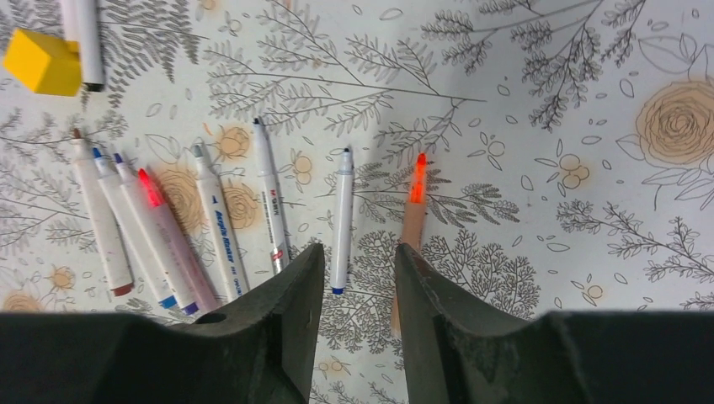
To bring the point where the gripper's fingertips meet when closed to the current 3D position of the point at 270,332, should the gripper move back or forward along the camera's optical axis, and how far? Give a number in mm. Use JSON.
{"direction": "back", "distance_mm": 81}

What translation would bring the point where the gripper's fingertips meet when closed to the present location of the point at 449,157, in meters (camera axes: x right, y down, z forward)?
(0.048, -0.044, 0.046)

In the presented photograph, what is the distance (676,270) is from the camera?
0.186 m

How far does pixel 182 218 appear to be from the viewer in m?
0.234

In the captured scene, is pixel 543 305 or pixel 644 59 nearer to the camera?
pixel 644 59

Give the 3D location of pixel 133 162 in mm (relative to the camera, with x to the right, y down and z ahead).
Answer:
(-146, -28, 232)

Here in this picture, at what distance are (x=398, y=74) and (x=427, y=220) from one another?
8.1 cm

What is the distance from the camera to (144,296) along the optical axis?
252mm

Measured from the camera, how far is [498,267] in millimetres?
203

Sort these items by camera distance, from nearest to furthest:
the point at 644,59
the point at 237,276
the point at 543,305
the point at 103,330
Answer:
the point at 103,330 → the point at 644,59 → the point at 543,305 → the point at 237,276

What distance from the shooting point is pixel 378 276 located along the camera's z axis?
217 mm

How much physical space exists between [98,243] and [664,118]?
33.0 centimetres

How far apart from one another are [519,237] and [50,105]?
0.990ft

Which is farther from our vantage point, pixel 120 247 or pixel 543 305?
pixel 120 247

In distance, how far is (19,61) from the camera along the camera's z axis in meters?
0.203

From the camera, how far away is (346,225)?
0.208 metres

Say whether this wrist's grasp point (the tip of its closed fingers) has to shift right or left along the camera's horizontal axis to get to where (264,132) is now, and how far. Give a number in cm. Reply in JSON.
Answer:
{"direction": "left", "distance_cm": 5.5}

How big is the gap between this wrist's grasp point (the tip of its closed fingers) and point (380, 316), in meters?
0.088

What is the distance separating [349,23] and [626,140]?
152mm

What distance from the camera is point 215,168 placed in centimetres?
22.2

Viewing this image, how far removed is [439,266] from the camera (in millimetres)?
209

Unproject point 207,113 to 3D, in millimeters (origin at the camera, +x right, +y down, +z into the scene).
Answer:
(-91, -55, 216)

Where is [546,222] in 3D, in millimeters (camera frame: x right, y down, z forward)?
(99, 9, 193)

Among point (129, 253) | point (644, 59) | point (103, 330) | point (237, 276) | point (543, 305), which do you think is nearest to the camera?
point (103, 330)

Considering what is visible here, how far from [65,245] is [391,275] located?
0.760 feet

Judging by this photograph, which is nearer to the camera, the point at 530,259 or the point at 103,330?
the point at 103,330

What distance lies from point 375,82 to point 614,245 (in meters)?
0.152
